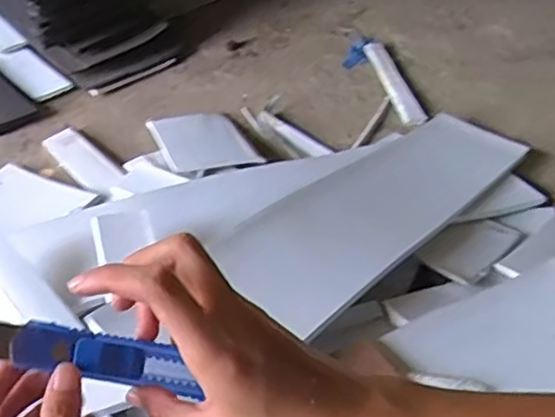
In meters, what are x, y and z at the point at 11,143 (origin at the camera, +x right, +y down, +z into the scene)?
(-0.500, -0.122, 1.176)

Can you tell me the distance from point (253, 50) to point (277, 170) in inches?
17.36

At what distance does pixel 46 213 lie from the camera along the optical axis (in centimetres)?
98.4

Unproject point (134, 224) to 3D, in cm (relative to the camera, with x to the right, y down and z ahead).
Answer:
(-18.3, 2.0, 81.7)

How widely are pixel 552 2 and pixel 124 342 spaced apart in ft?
4.778

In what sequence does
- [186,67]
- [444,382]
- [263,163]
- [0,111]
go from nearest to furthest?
[444,382] → [263,163] → [0,111] → [186,67]

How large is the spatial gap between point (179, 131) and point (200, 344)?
0.941 metres

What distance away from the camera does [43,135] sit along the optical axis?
1.194 m

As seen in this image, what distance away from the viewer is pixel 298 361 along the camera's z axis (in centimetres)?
28.0

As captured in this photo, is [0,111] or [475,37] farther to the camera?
[475,37]

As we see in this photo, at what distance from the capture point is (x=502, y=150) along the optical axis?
111.5 centimetres

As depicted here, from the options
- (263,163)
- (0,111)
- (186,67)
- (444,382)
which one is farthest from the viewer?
(186,67)

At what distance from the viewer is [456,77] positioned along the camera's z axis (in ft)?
4.500

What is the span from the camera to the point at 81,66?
1.284 meters

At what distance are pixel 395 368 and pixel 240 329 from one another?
1.696ft

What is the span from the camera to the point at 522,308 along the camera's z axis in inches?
34.19

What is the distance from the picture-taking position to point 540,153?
47.46 inches

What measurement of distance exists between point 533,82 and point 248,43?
0.574 meters

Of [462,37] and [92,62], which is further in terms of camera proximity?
[462,37]

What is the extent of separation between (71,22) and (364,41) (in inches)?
24.13

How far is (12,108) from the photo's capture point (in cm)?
122.8

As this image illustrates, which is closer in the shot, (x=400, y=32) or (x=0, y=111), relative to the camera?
(x=0, y=111)

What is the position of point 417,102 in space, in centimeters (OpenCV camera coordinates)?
(25.5, -19.6, 125.2)
